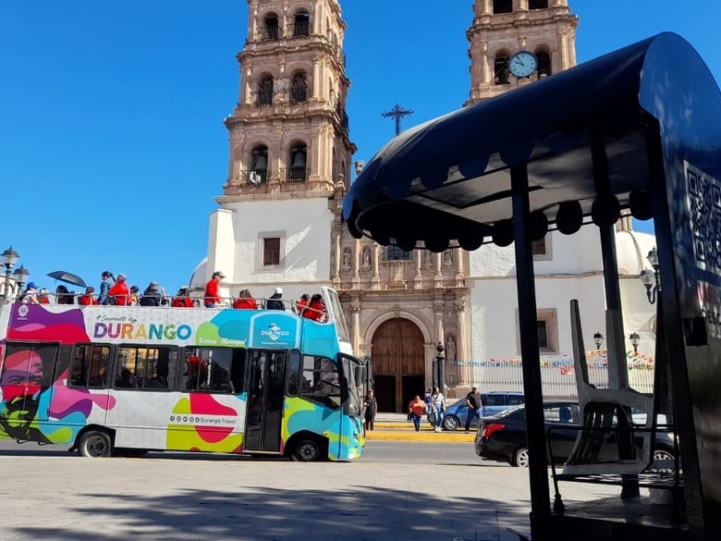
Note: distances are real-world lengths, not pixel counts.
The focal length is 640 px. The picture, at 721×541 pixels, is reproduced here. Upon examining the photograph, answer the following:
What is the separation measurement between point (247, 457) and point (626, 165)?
12.2 metres

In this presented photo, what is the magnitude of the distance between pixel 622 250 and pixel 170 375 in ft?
79.7

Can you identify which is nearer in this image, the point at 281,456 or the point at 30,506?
the point at 30,506

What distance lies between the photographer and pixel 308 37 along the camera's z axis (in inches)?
1324

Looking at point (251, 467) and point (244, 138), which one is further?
point (244, 138)

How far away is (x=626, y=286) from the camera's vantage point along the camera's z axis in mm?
28831

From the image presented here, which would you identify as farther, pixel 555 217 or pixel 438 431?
pixel 438 431

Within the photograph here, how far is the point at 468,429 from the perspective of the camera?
23269 mm

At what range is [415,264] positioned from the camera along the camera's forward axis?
3095 cm

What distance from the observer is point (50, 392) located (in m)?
13.0

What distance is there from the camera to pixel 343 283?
31.1m

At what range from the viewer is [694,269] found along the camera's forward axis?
9.54 ft

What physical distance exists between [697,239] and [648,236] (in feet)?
106

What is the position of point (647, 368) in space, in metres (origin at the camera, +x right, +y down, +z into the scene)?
(10.75, 3.66, 24.33)

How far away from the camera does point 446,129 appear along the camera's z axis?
3.42 metres

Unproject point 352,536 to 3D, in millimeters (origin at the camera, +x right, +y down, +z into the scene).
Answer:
(-70, 2286, 5588)

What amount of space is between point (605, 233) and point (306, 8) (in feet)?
110

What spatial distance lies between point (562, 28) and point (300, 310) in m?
24.7

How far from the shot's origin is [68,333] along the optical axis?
1324cm

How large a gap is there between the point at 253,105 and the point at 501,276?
1557 cm

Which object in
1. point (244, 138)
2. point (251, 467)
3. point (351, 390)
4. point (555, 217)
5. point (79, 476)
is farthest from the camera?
point (244, 138)

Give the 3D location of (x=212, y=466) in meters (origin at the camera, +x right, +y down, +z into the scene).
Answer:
(-2.66, 3.50, 11.54)

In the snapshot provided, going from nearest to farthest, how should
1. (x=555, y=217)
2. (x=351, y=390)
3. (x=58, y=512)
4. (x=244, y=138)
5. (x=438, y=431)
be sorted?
(x=555, y=217)
(x=58, y=512)
(x=351, y=390)
(x=438, y=431)
(x=244, y=138)
